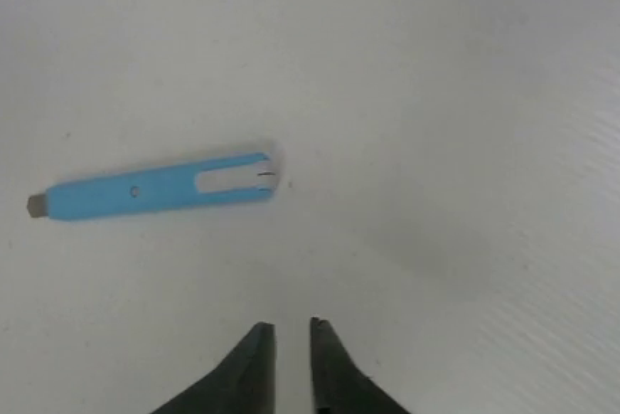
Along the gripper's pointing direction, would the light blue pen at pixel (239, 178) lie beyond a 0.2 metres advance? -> No.
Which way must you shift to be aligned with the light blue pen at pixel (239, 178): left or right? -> Left.
